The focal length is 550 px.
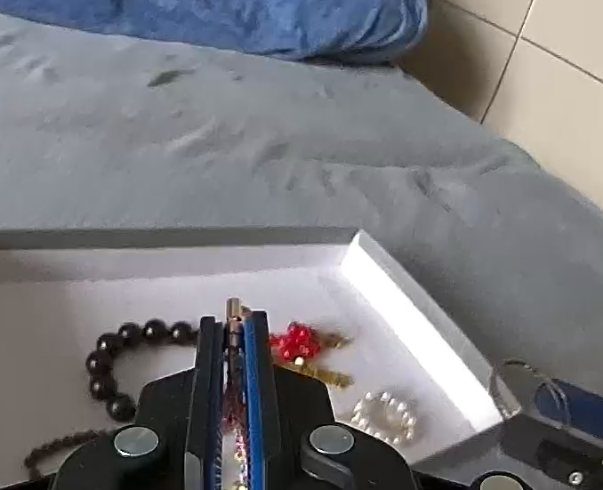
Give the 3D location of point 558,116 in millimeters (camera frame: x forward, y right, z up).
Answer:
(1421, 743, 350)

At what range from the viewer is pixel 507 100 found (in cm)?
157.1

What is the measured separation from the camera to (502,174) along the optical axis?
2.590 ft

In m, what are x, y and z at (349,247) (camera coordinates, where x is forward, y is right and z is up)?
(0.418, 0.037, -0.002)

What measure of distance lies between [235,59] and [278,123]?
27.6cm

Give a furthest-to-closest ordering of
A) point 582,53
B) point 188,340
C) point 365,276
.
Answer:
point 582,53 > point 365,276 > point 188,340

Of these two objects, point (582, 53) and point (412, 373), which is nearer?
point (412, 373)

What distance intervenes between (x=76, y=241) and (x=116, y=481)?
25.5 cm

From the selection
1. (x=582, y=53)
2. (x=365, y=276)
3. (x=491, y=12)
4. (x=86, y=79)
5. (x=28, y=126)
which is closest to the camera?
(x=365, y=276)

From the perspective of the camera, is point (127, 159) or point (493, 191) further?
point (493, 191)

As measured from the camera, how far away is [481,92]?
1.653 meters

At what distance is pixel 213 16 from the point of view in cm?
94.6

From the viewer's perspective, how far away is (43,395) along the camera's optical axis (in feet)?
0.778

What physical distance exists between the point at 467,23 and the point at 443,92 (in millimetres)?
252

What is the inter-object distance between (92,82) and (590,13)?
52.97 inches

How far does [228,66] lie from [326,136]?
250 millimetres

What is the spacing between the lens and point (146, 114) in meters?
0.558

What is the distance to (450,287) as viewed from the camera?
1.534 ft

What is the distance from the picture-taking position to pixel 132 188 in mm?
433

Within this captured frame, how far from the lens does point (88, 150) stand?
457 millimetres

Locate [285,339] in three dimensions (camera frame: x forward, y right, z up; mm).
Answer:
(325, -9, -56)

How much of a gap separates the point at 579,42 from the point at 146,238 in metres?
1.446

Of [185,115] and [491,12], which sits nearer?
[185,115]
